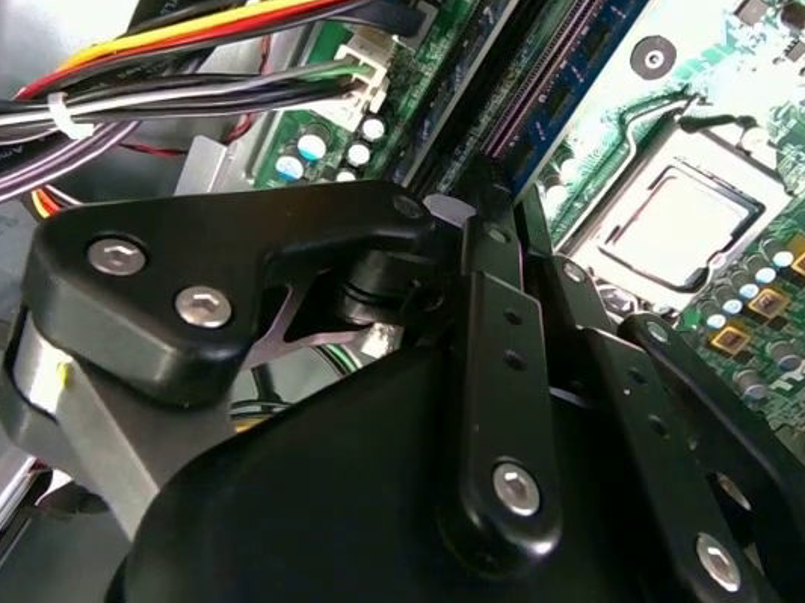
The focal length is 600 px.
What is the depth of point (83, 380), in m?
0.070
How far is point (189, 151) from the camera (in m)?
0.181
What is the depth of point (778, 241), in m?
0.185
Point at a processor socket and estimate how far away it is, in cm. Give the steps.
Pixel: (693, 198)
Endpoints: (617, 286), (739, 149)
Size in pixels = sqrt((739 - 617)^2 + (286 - 149)^2) = 183 px
Actual size ≈ 5.4 cm
Depth = focal length * actual size / size in pixels = 600 * 5.4 / 183 = 17.7 cm
